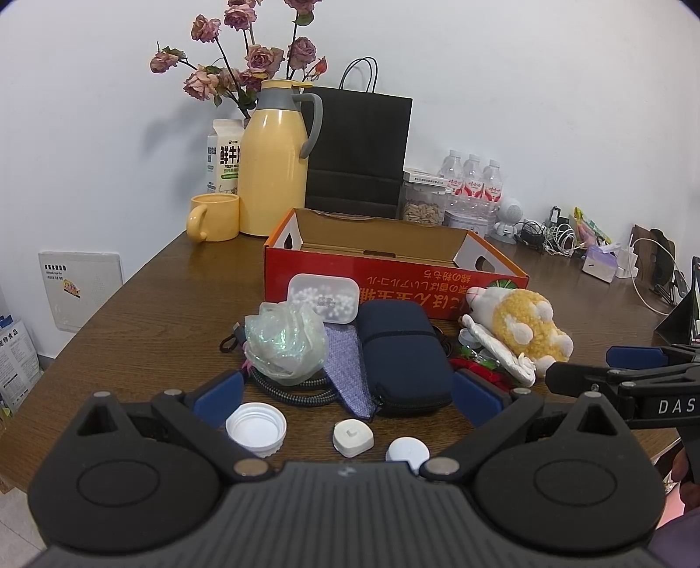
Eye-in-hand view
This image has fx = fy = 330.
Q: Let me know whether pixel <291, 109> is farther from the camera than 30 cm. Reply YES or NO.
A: YES.
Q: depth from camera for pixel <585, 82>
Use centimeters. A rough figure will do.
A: Approx. 70 cm.
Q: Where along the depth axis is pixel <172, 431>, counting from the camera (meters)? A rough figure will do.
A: Approx. 0.07 m.
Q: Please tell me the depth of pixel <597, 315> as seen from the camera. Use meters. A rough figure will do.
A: Approx. 0.48 m.
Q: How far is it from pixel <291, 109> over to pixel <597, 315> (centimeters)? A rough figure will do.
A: Approx. 70 cm.
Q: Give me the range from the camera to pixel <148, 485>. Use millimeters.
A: Approx. 46 mm.
